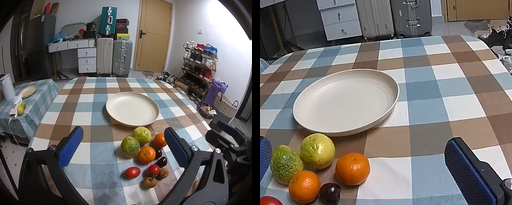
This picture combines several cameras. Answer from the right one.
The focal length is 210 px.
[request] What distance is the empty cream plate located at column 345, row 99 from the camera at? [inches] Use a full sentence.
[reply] The depth of the empty cream plate located at column 345, row 99 is 16.5 in.
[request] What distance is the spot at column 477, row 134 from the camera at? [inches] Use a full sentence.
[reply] The depth of the spot at column 477, row 134 is 11.9 in.
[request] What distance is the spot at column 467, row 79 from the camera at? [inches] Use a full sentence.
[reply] The depth of the spot at column 467, row 79 is 16.8 in.
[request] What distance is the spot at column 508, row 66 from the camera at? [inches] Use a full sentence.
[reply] The depth of the spot at column 508, row 66 is 44.4 in.
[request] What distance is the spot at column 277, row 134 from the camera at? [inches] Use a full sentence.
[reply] The depth of the spot at column 277, row 134 is 13.9 in.
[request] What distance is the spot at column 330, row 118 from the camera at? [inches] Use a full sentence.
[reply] The depth of the spot at column 330, row 118 is 14.7 in.
